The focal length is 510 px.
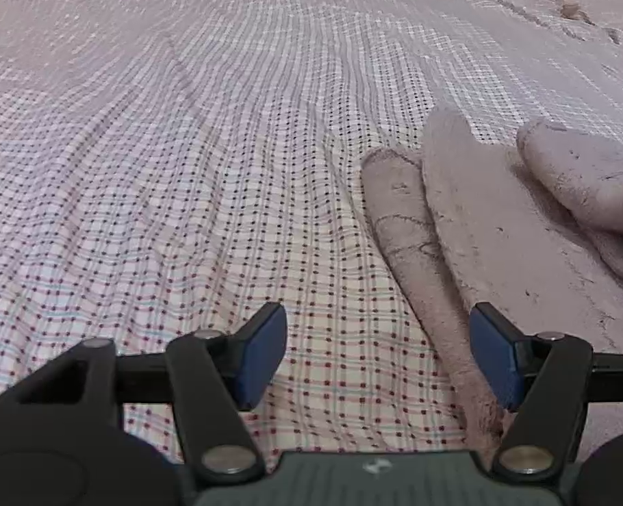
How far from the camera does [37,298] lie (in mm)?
188

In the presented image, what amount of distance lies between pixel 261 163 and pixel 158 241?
8.7 centimetres

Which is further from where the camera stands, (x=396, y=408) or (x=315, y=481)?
(x=396, y=408)

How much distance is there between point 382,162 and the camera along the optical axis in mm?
292

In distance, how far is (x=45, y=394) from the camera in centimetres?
8.1

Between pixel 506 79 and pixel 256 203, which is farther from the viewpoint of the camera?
pixel 506 79

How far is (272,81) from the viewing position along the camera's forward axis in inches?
15.07

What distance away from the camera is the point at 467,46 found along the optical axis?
1.759ft

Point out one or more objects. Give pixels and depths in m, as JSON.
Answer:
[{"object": "pink-and-white checked sheet", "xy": [131, 150], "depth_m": 0.280}, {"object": "small pinkish knitted garment", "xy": [513, 246], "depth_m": 0.234}]

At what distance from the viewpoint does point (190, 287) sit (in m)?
0.207

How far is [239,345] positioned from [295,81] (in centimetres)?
32.6

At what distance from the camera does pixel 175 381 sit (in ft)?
0.284

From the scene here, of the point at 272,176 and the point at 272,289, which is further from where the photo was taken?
the point at 272,176

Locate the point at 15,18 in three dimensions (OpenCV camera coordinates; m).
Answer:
(-0.351, -0.250, 0.467)

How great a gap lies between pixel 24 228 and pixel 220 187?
0.105 meters

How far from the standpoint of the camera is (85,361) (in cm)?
8.9

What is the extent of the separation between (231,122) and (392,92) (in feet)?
0.495

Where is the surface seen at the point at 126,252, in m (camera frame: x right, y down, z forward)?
(-0.083, 0.001, 0.218)
